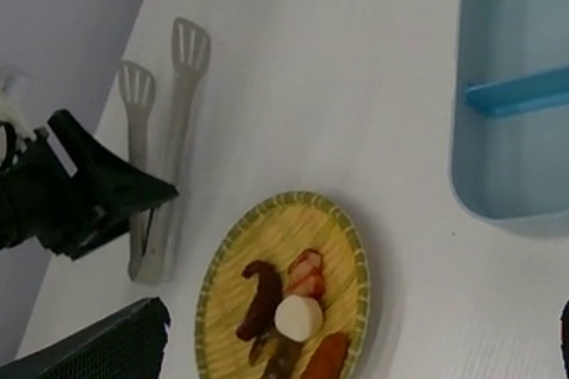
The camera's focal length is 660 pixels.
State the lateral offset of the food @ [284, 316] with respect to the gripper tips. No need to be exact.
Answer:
Left 59 millimeters.
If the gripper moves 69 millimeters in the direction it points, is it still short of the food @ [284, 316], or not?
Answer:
Yes.
